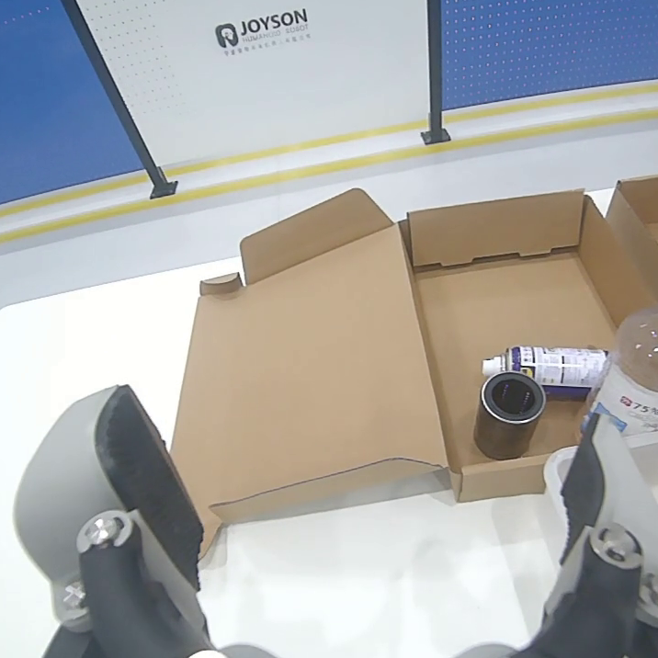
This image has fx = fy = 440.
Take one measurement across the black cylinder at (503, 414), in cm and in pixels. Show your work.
True size ≈ 4.5 cm
Edge pixels: (478, 410), (537, 421)
Size in the image = √((537 - 478)² + (421 - 410)²) = 60 px
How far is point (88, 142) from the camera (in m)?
2.13
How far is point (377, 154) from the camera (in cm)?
221.8
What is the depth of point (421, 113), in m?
2.23
